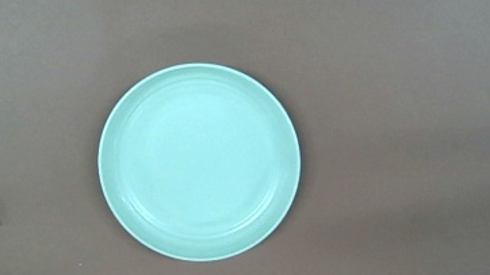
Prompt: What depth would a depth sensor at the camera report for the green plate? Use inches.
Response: 21.1 inches

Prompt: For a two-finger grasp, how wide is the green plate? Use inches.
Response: 7.9 inches

